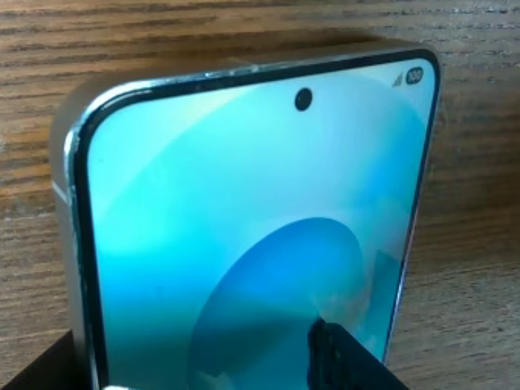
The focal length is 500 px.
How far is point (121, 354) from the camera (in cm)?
8.1
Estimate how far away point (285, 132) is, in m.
0.077
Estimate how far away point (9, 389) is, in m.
0.066
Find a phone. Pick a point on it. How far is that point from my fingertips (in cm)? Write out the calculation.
Where the fingertips would meet: pixel (211, 347), depth ≈ 9.5 cm
Phone: pixel (237, 167), depth ≈ 7.7 cm
Ahead = object depth - fingertip depth = 7.7 - 9.5 = -1.8 cm
Right of the fingertips ≈ 0.4 cm
Down from the fingertips ≈ -3.4 cm
Distance = √(ahead² + right² + down²) = √((-1.8)² + 0.4² + (-3.4)²) = 3.9 cm
